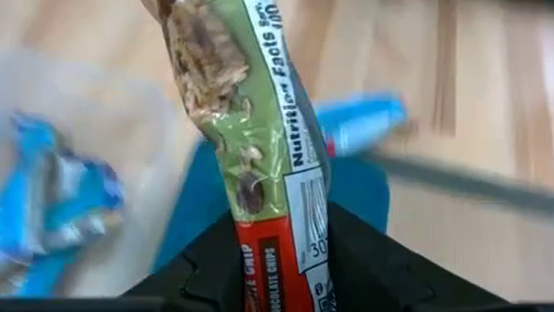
Input: How far is the spot at pixel x=250, y=161 from me, looking through this camera?
Output: ~8.6 cm
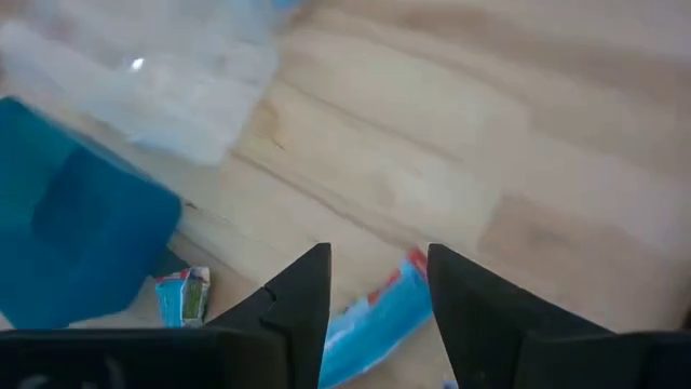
Input: How far is the blue bar seen at x=377, y=313 from me, looking through this camera?
Output: ~21.4 cm
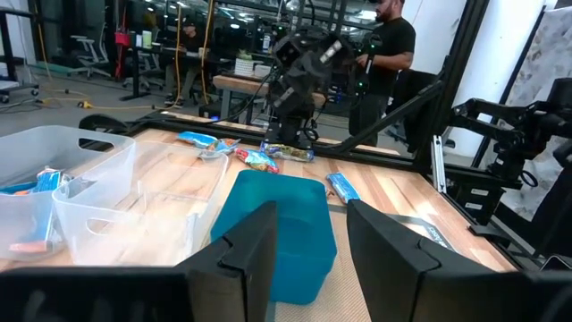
Input: How far is the table seen at x=393, y=191 from me, looking through this camera?
Output: ~63.3 cm
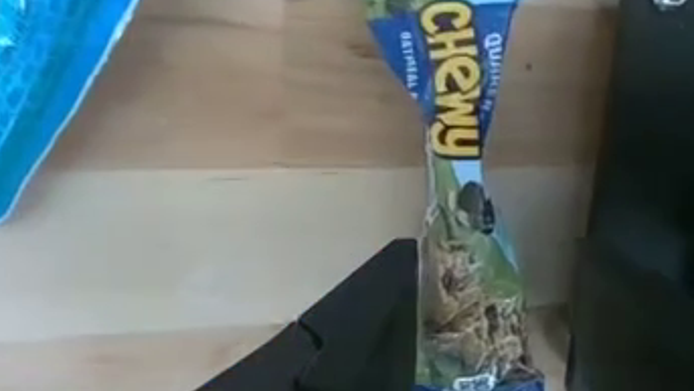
Input: How far is the spot at pixel x=688, y=341 from me, looking through this camera?
Output: ~6.7 cm
